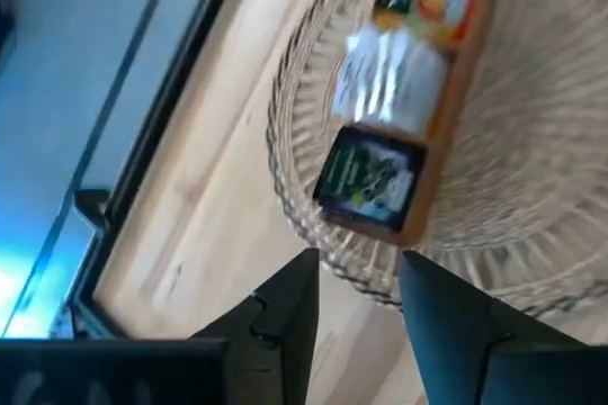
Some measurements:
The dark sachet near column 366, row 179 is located eighteen centimetres from the end effector's fingertips.
